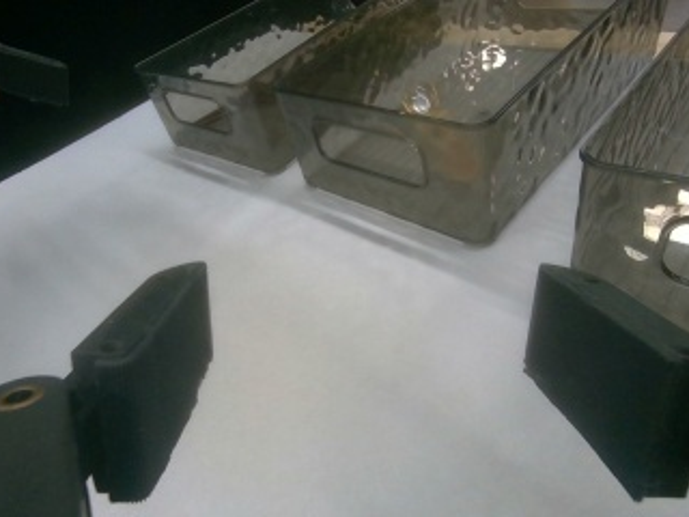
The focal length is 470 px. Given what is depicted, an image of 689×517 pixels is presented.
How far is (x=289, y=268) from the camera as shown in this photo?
28.6cm

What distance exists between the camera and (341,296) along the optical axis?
26.0 centimetres

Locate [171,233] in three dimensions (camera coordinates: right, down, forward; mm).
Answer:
(-128, -18, 340)

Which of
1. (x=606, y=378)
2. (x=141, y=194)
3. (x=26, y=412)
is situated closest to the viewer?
(x=26, y=412)

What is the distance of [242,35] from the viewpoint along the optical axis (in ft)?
1.54

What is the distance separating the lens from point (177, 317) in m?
0.08

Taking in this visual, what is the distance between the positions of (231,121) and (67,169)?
0.735 feet

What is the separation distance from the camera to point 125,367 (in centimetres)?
6.2

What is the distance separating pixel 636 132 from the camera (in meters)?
0.23

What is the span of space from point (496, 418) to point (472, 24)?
37.9 cm

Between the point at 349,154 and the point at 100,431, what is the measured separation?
25.2cm

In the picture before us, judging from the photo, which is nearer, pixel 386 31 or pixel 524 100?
pixel 524 100

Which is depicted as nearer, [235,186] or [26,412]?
[26,412]

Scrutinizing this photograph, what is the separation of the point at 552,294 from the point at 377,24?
1.043 ft

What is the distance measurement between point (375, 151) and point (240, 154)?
13.9 cm

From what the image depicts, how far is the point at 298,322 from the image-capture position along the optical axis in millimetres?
253

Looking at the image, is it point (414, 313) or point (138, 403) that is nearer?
point (138, 403)

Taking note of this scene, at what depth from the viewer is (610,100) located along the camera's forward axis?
328mm

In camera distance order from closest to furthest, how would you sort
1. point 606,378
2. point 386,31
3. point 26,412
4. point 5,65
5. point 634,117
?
1. point 26,412
2. point 606,378
3. point 634,117
4. point 5,65
5. point 386,31

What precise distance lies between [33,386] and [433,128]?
0.660 feet

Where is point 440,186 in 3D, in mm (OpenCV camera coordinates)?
(50, -38, 249)

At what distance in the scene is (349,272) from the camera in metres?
0.27

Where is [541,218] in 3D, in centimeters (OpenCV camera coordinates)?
(11.2, -2.3, 27.0)
